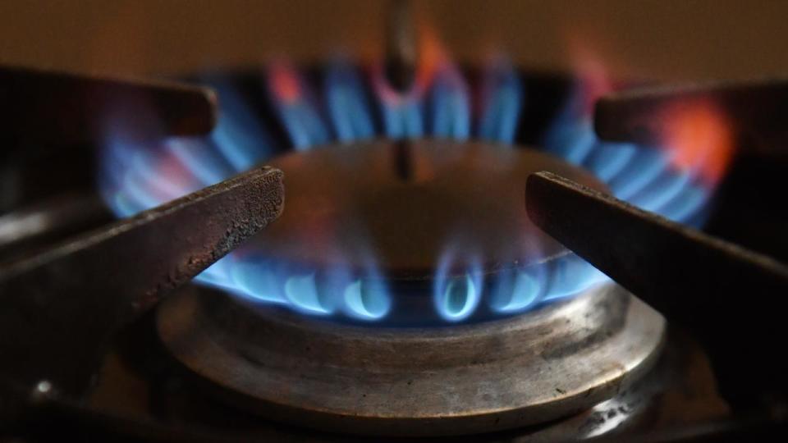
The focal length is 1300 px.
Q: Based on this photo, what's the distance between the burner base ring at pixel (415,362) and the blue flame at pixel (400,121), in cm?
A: 10.1 cm
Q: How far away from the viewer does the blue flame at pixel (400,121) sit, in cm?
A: 31.8 cm
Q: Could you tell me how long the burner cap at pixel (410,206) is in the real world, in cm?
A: 6.8 cm
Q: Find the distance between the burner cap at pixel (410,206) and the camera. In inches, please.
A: 10.0 in
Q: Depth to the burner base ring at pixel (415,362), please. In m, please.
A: 0.230 m
